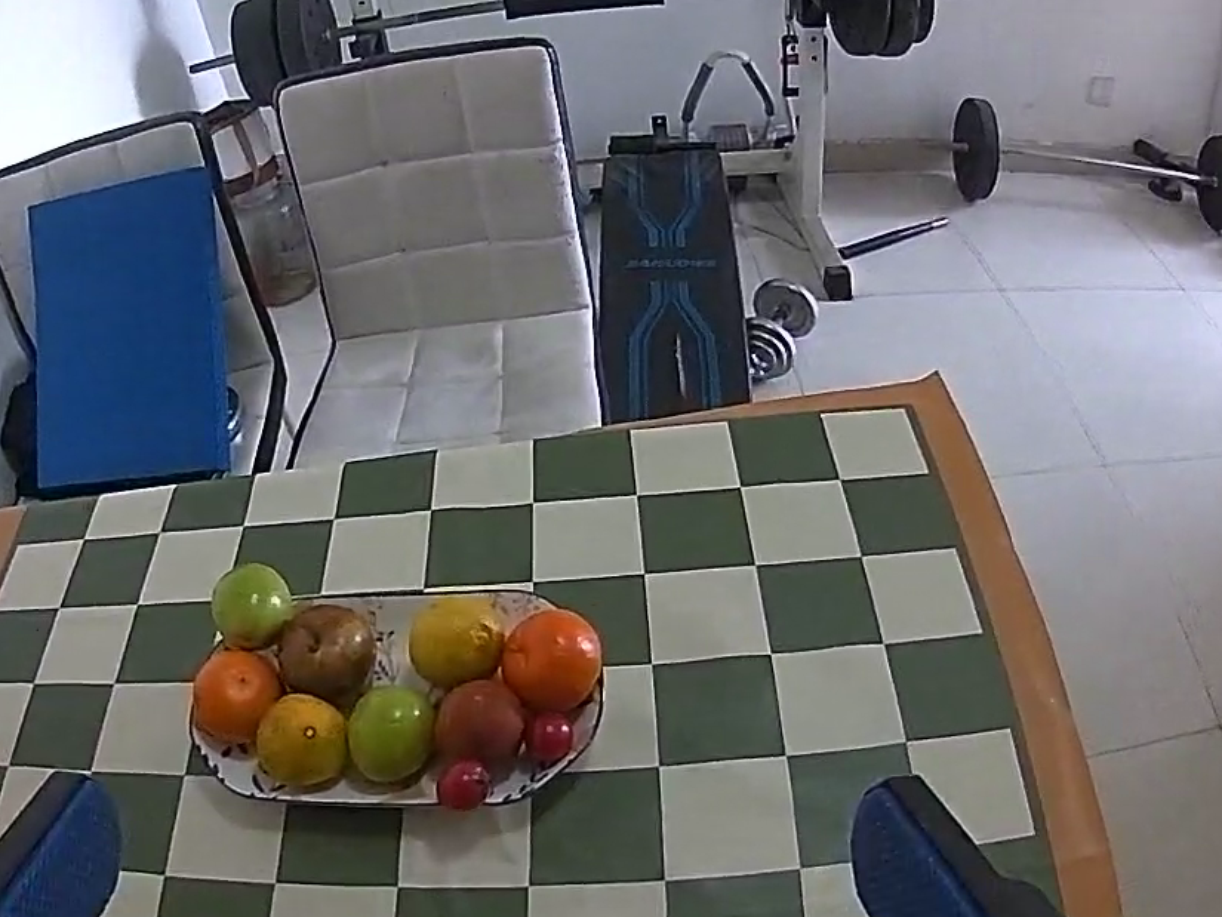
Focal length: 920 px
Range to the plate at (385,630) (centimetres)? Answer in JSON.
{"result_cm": 64}
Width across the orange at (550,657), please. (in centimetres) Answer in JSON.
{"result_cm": 6}
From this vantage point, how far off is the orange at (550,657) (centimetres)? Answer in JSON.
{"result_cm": 54}
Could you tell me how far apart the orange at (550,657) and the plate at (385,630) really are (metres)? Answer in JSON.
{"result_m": 0.14}
